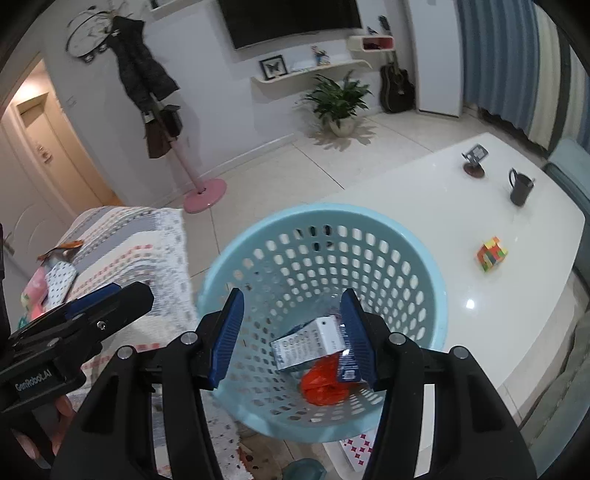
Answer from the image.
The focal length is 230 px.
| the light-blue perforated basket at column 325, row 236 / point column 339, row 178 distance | 113.1 centimeters |
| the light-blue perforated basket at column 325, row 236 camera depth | 31.7 centimeters |
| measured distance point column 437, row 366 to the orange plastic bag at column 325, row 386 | 27.5 centimeters |
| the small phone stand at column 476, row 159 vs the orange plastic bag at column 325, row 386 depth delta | 28.0 centimeters |
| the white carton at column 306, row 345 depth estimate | 30.9 centimeters |
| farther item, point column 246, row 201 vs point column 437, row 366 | Point column 246, row 201 |
